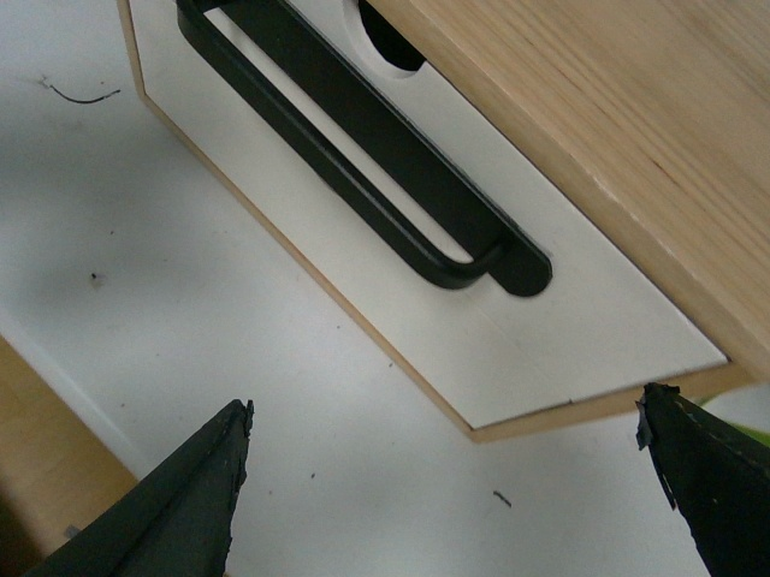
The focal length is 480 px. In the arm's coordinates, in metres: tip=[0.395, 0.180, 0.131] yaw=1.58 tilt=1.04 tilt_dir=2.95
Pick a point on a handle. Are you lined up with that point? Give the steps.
Handle: at (483, 228)
Spot straight below the gripper: (276, 491)
Gap right in the image ≈ 0.047 m
Gap up in the image ≈ 0.085 m
Image right, in the arm's axes = (cos(yaw), sin(yaw)) = (cos(1.58), sin(1.58)) = (-0.009, 1.000)
Image up, in the arm's axes = (-sin(yaw), cos(yaw)) = (-1.000, -0.009)
Move = gap right · image right + gap up · image up = 0.047 · (-0.009, 1.000) + 0.085 · (-1.000, -0.009) = (-0.085, 0.046) m
Target = tip + move = (0.395, 0.180) + (-0.085, 0.046) = (0.310, 0.226) m
Length of the move = √((-0.085)² + 0.046²) = 0.097 m
Lined up (within 0.02 m)? 0.097 ≥ 0.02, so no
